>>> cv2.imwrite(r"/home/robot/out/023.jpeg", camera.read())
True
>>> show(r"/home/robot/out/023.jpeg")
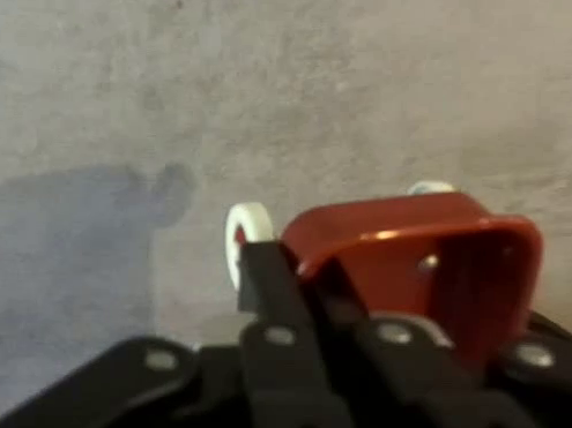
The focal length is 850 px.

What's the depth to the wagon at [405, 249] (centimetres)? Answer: 17.1 centimetres
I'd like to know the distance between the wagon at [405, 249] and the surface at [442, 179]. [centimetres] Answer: 14.2 centimetres
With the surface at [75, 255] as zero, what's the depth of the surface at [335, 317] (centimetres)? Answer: -13.9 centimetres
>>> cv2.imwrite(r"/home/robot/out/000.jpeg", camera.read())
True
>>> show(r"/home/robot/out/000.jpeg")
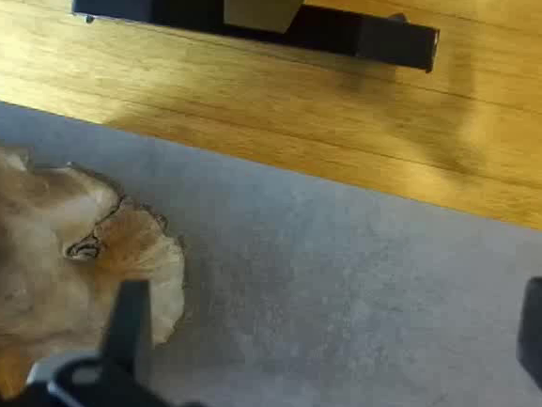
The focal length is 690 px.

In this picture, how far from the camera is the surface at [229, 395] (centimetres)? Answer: 57.8 centimetres
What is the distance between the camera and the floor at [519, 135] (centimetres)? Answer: 134.7 centimetres
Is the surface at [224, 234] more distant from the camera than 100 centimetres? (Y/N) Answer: N
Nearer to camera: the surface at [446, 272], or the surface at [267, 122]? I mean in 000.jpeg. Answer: The surface at [446, 272]
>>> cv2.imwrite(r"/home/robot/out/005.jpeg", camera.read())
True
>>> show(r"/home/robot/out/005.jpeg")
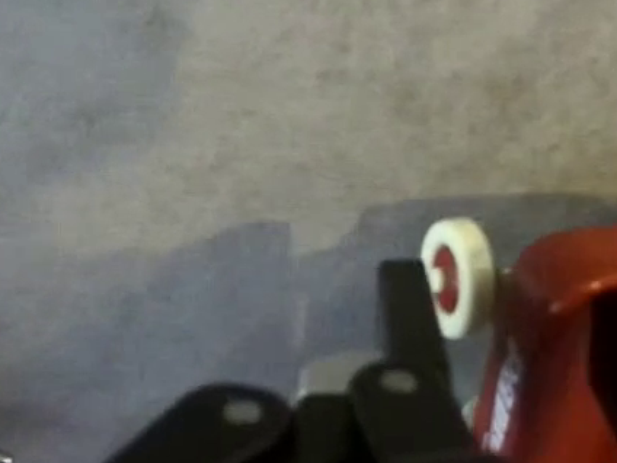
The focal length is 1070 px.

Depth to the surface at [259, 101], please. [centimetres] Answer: 20.0 centimetres
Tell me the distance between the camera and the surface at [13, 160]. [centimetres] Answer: 20.5 centimetres
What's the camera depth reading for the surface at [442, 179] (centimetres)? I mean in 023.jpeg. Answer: 30.9 centimetres
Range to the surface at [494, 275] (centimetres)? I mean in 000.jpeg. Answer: 58.3 centimetres
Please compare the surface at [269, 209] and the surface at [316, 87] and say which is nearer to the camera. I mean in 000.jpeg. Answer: The surface at [269, 209]
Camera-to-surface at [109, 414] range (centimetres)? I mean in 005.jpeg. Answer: 23.4 centimetres
